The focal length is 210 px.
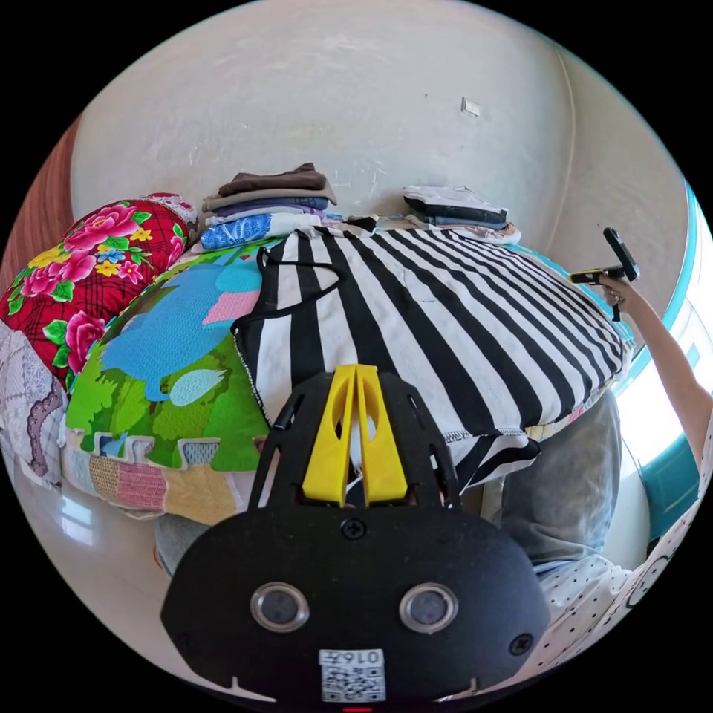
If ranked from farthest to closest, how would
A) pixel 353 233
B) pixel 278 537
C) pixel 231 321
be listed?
pixel 353 233 > pixel 231 321 > pixel 278 537

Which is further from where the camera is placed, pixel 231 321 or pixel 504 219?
pixel 504 219

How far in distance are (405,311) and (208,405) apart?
261mm

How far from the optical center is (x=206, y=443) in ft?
0.521

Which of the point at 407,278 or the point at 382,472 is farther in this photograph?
the point at 407,278

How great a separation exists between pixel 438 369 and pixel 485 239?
0.798 metres

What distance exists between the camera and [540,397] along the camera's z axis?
0.589ft

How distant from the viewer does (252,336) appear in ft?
0.691

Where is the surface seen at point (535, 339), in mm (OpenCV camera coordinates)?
(257, -34, 238)

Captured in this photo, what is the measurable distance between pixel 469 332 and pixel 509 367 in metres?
0.068

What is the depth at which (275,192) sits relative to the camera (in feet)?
1.649

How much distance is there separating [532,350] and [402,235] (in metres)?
0.532

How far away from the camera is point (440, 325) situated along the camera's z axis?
0.825 feet

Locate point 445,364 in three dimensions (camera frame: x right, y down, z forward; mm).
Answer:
(91, 2, 210)

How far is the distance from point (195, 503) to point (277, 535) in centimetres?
19.7

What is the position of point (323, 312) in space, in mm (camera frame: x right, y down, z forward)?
(-48, -67, 272)

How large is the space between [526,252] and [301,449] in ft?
3.501

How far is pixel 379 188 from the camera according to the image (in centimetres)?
82.3

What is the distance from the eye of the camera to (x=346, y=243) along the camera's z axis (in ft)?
1.655

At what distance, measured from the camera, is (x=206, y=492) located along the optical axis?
147 millimetres

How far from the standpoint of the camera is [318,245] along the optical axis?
495mm

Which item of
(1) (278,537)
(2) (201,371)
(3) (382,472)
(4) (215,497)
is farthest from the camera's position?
(2) (201,371)

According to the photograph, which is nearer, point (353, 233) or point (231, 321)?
point (231, 321)
